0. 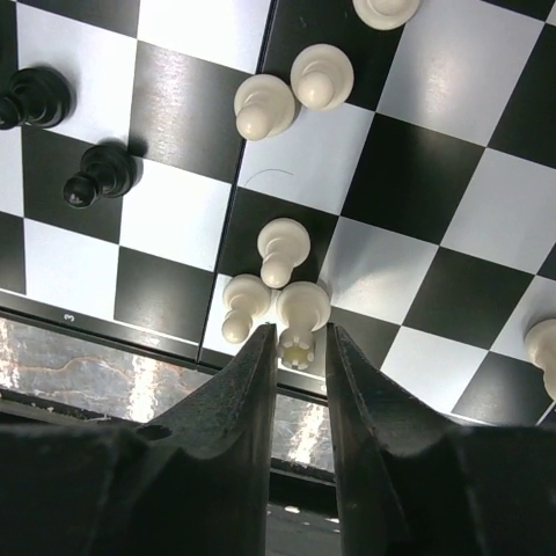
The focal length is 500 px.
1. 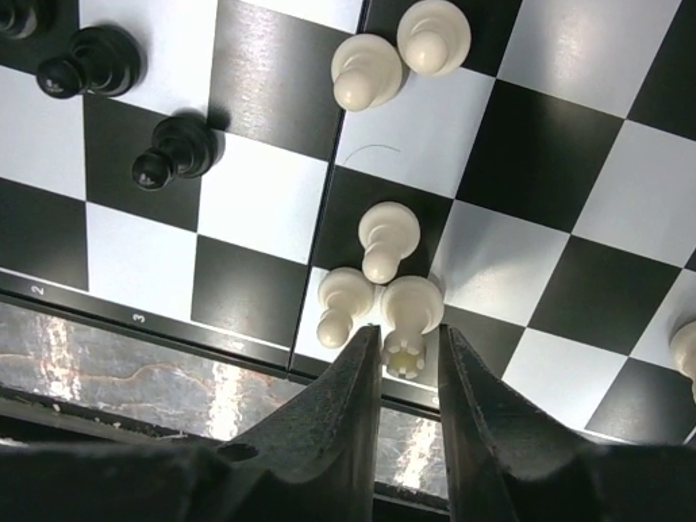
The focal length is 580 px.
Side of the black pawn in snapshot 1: left.
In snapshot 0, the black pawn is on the left.
